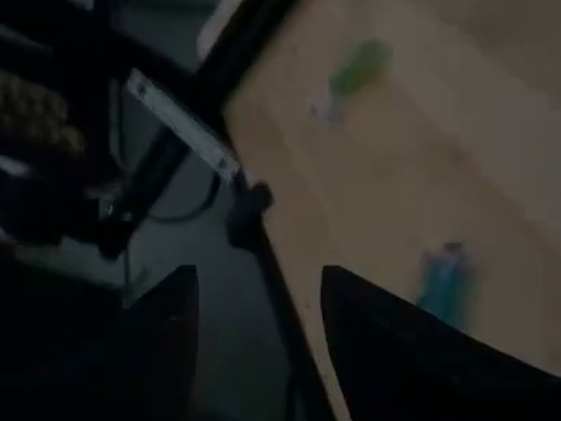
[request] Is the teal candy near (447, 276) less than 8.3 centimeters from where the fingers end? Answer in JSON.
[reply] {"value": false}
